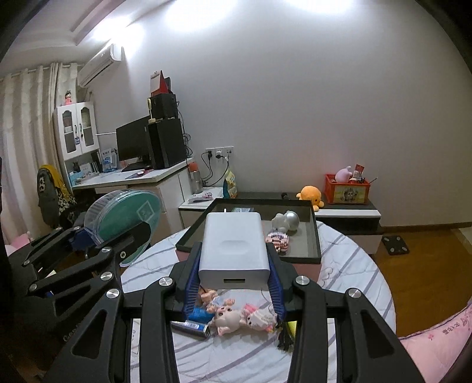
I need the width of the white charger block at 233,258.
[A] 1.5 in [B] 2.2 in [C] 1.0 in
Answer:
[A] 1.5 in
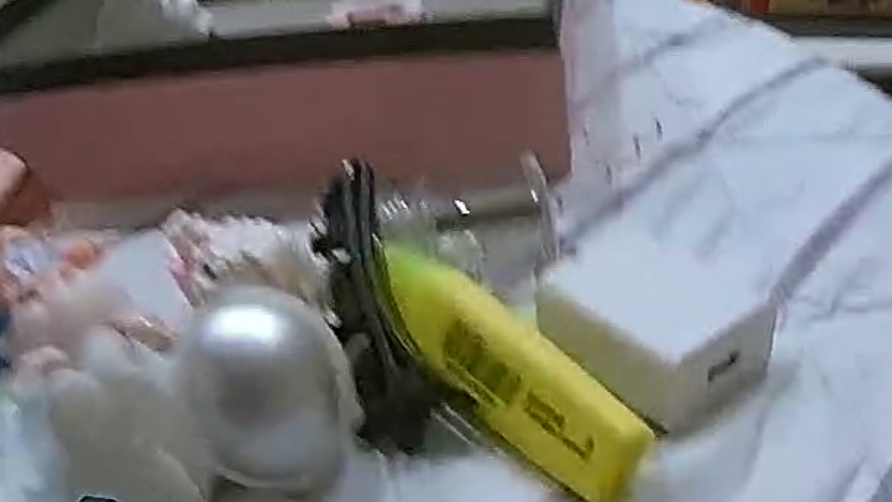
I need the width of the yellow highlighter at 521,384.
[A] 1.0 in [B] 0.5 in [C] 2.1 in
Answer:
[A] 1.0 in
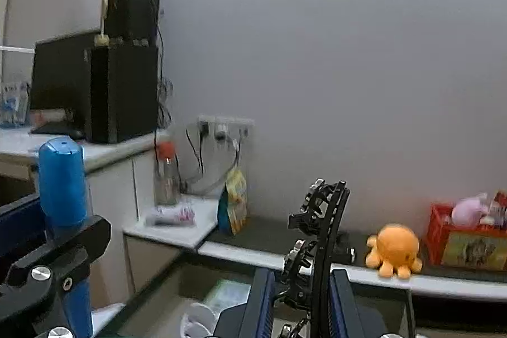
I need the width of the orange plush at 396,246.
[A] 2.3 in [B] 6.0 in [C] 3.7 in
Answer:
[B] 6.0 in
